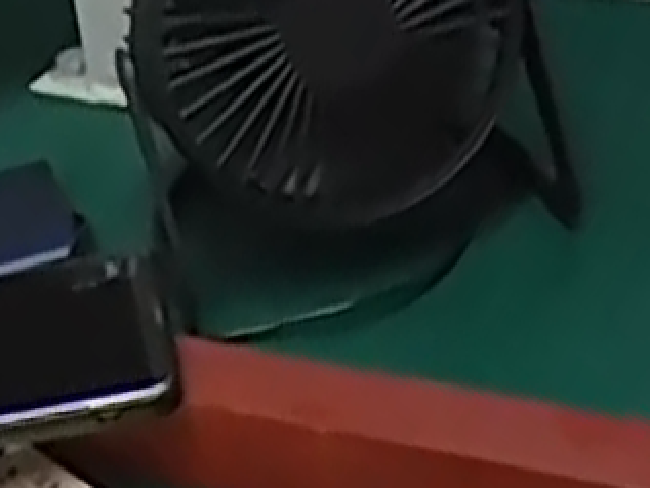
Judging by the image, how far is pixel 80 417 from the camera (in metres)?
0.414

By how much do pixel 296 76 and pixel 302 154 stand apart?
2.7 cm

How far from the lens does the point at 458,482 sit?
40.1 centimetres

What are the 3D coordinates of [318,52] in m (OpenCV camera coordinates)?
(-0.002, -0.061, 0.488)

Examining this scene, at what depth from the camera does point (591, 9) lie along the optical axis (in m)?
0.743

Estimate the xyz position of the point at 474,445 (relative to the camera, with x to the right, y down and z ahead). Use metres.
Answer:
(0.039, 0.052, 0.392)

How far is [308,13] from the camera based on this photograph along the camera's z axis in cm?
48.4

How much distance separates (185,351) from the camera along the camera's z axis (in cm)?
44.8

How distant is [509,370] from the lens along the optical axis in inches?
22.45

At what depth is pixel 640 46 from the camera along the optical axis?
0.726 metres

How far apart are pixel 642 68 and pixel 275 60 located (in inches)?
11.67

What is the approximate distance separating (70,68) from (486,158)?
0.188 meters

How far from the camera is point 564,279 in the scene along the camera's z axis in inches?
21.36

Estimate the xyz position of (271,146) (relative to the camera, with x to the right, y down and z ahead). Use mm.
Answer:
(-18, -32, 503)

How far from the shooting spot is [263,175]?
506 millimetres

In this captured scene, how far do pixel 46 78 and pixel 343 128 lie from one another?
0.692 feet

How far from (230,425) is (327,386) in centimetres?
2.9
